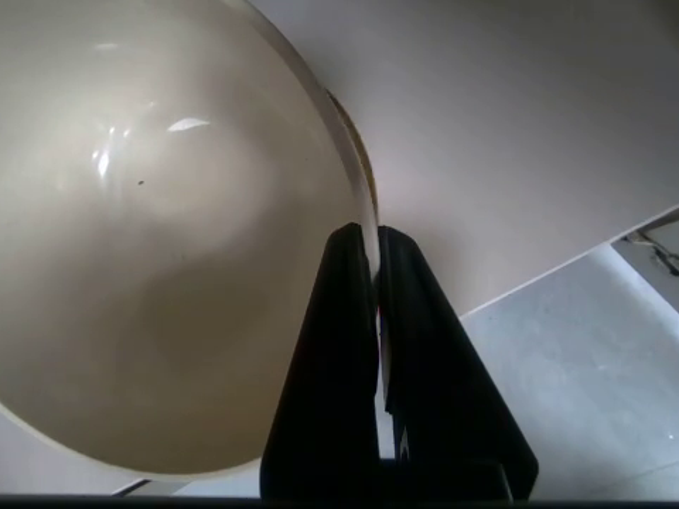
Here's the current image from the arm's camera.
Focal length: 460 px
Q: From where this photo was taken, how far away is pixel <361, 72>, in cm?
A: Approximately 18.2 centimetres.
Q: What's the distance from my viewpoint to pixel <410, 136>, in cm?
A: Approximately 17.4 centimetres.
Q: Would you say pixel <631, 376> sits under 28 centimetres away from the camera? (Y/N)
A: N.
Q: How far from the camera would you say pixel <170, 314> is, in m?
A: Approximately 0.179 metres.
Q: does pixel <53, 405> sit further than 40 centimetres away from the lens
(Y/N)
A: N.
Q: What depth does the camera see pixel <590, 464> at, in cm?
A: Approximately 48.9 centimetres.
